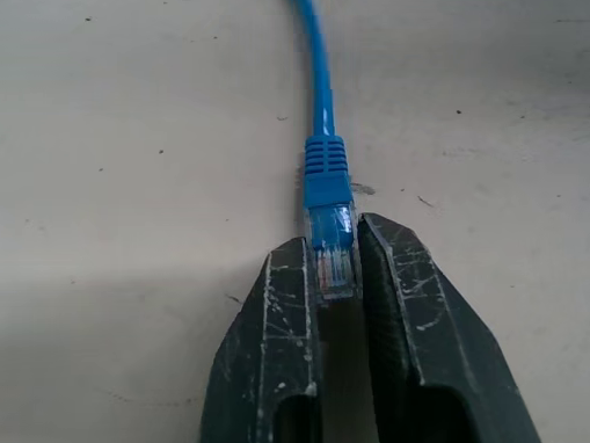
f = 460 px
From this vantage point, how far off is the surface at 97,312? 10.1 cm
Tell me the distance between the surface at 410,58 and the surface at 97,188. 9.4 cm
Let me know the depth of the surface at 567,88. 12.6 cm
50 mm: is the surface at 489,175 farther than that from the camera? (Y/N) Y
